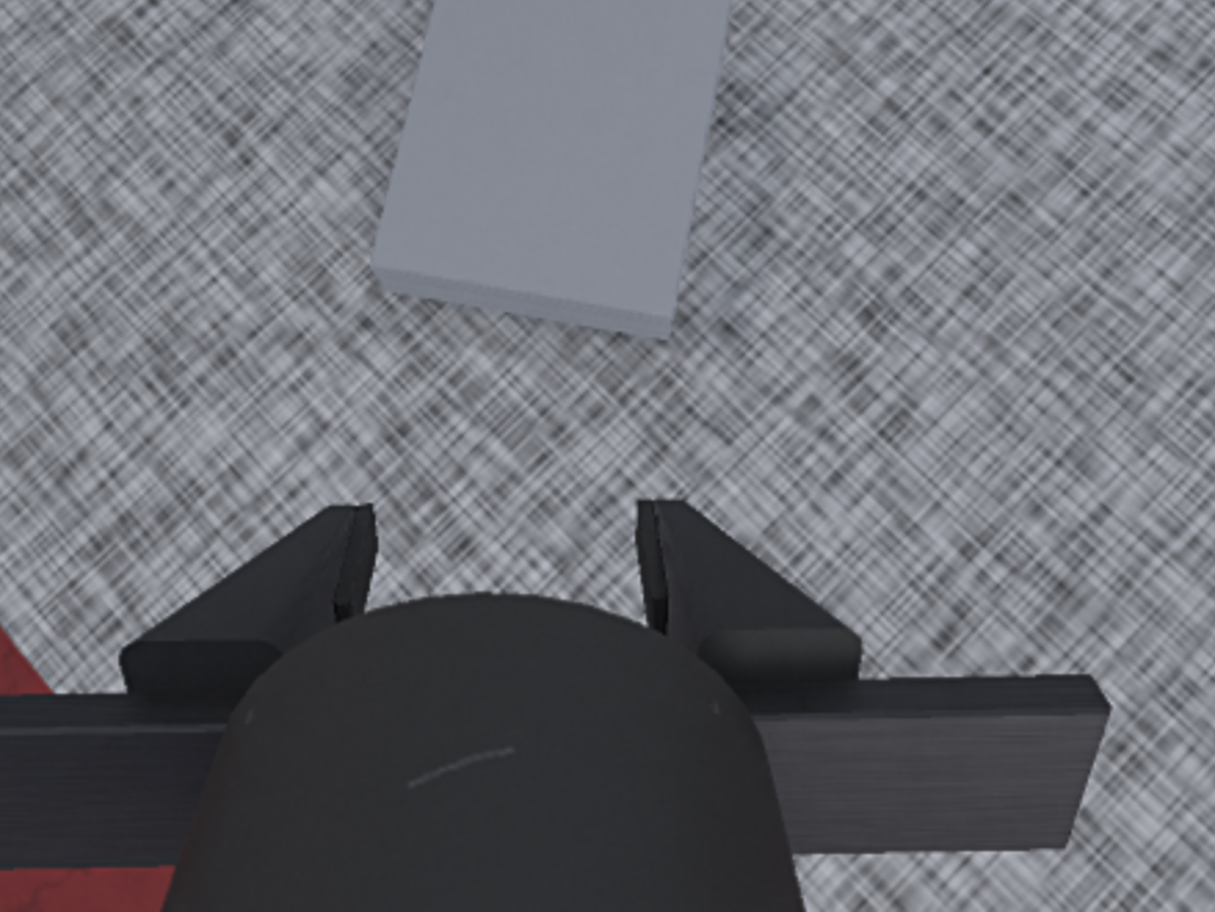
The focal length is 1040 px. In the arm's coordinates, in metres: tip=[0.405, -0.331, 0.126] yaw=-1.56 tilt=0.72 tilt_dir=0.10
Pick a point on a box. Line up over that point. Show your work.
Box: pixel (553, 147)
Where the gripper would land if it went straight down: (579, 584)
Offset right in the image ≈ -0.003 m
Offset up in the image ≈ 0.153 m
Image right, in the arm's axes = (cos(yaw), sin(yaw)) = (cos(-1.56), sin(-1.56)) = (0.011, -1.000)
Image up, in the arm's axes = (-sin(yaw), cos(yaw)) = (1.000, 0.011)
Move = offset right · image right + offset up · image up = -0.003 · (0.011, -1.000) + 0.153 · (1.000, 0.011) = (0.153, 0.005) m
Target = tip + move = (0.405, -0.331) + (0.153, 0.005) = (0.558, -0.326) m
Distance to move = √(0.153² + 0.005²) = 0.153 m
Already lined up (within 0.02 m)? 0.153 ≥ 0.02, so no
